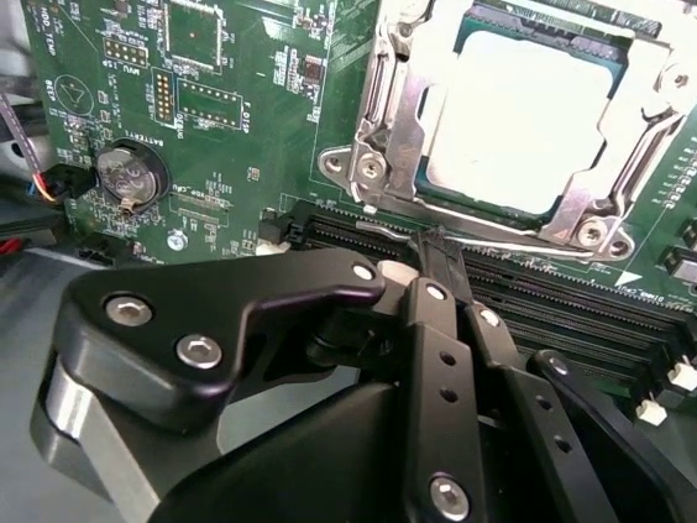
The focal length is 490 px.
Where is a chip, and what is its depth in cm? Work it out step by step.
Pixel: (519, 113)
Opposite edges: (498, 204), (545, 47)
Size in pixels = sqrt((545 - 498)^2 + (204 - 47)^2) = 164 px
Real size: about 4.2 cm
Distance from the camera = focal length * real size / size in pixels = 490 * 4.2 / 164 = 12.5 cm
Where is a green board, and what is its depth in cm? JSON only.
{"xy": [246, 67], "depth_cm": 13.9}
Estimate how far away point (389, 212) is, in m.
0.159
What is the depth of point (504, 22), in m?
0.118
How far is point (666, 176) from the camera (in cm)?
13.9
